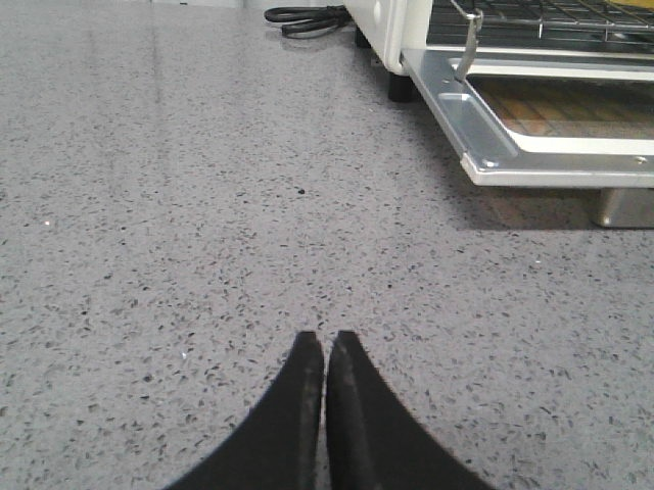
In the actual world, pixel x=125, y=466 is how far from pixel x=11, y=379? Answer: approximately 2.0 inches
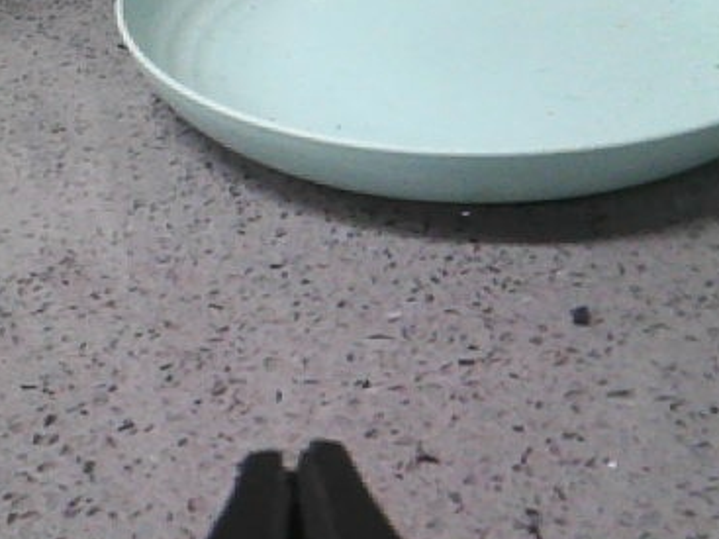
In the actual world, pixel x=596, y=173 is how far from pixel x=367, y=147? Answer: approximately 2.0 inches
